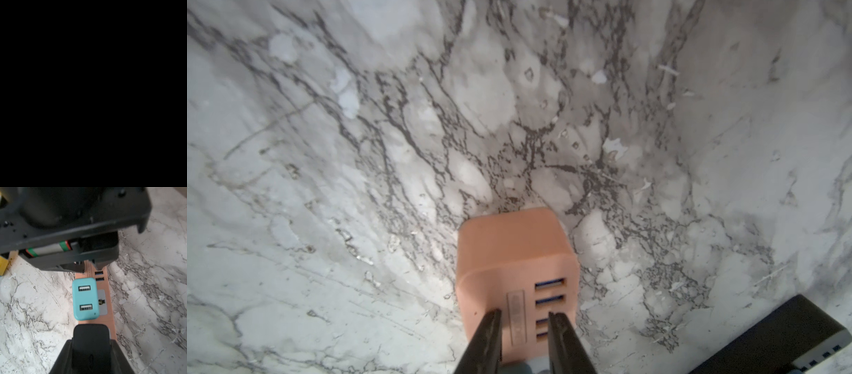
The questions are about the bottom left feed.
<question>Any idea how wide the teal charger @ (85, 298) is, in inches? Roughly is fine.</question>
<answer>Around 1 in across.</answer>
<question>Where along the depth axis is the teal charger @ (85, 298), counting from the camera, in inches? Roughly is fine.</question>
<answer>4 in from the camera.</answer>
